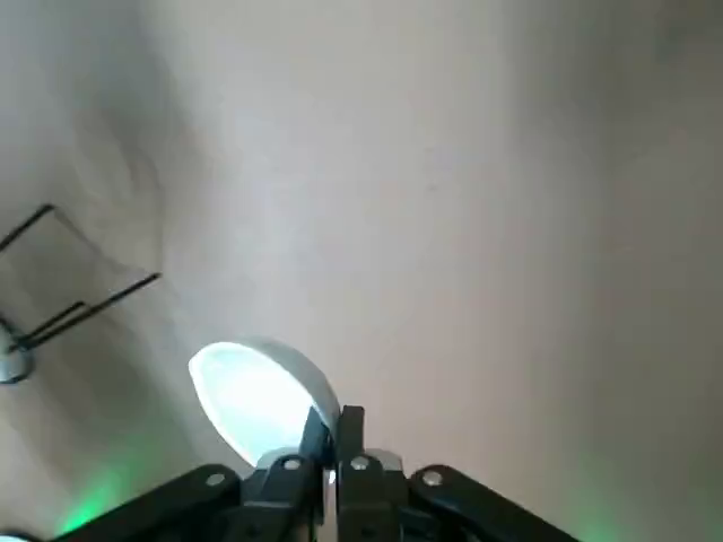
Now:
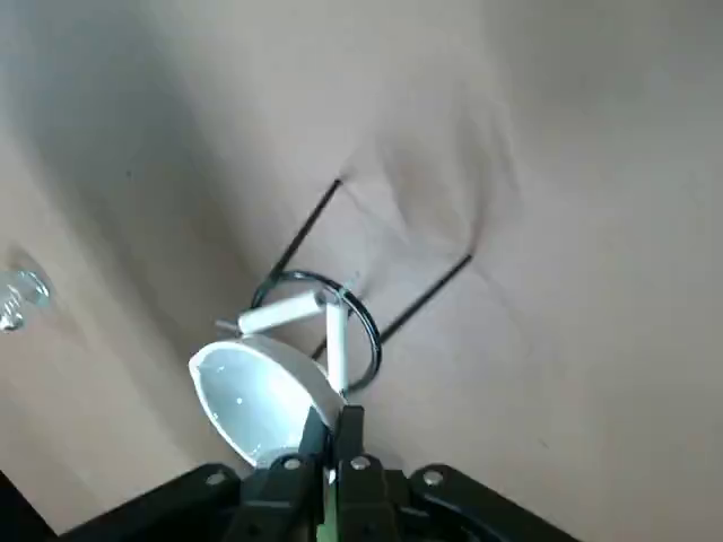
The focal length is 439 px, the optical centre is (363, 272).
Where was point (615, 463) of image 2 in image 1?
hidden
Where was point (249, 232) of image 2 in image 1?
out of view
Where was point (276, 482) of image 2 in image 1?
on the gripper
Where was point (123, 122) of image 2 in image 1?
out of view
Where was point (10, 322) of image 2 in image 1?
out of view
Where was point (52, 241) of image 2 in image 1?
out of view
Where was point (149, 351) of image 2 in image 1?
out of view
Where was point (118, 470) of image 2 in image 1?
out of view
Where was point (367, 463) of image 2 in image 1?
on the gripper
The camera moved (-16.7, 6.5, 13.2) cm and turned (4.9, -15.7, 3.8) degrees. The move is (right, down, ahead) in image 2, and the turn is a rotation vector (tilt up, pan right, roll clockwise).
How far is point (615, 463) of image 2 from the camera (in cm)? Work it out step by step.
Match in image 1: hidden, so can't triangulate
Depth ≈ 35.2 cm
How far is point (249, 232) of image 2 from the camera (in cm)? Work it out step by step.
Match in image 1: out of view, so can't triangulate
Depth ≈ 38.9 cm
